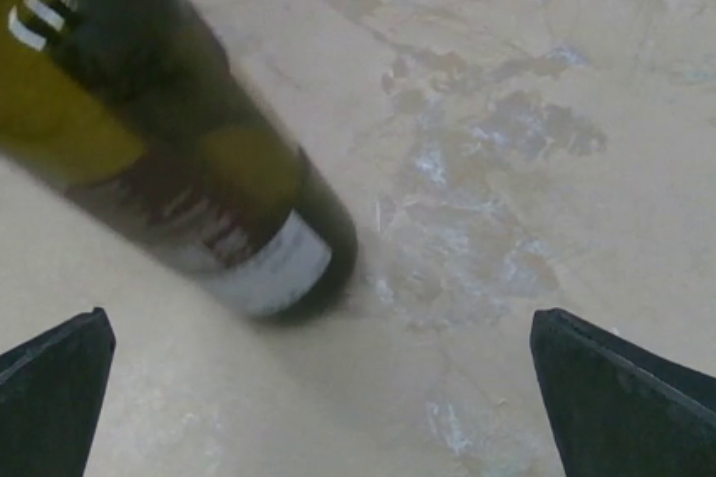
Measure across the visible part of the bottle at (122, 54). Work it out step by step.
Physical size ≈ 6.5 cm
Edge pixels: (1, 152), (189, 2)
Size in pixels = sqrt((189 - 1)^2 + (152 - 2)^2) = 241 px
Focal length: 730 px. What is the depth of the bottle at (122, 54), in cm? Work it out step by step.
Distance from the camera = focal length * physical size / size in pixels = 730 * 6.5 / 241 = 19.7 cm
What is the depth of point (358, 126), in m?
0.405
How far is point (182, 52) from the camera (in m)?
0.201
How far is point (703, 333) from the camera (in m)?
0.310
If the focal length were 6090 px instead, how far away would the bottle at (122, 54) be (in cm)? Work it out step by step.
Distance from the camera = focal length * physical size / size in pixels = 6090 * 6.5 / 241 = 164.3 cm
